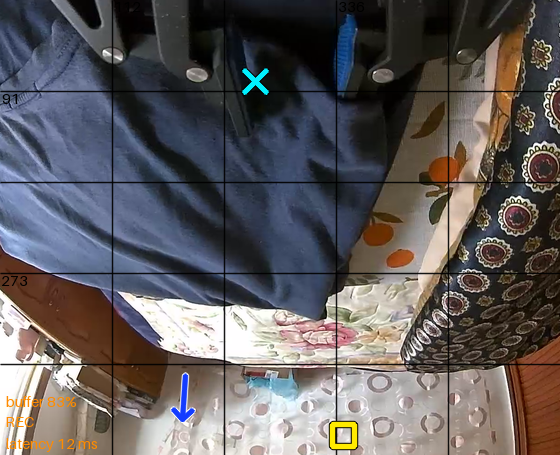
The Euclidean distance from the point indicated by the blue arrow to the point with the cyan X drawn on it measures 83.0 inches.
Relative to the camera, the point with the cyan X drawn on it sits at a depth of 4.2 inches.
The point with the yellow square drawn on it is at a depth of 53.1 inches.
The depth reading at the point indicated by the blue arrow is 60.8 inches.
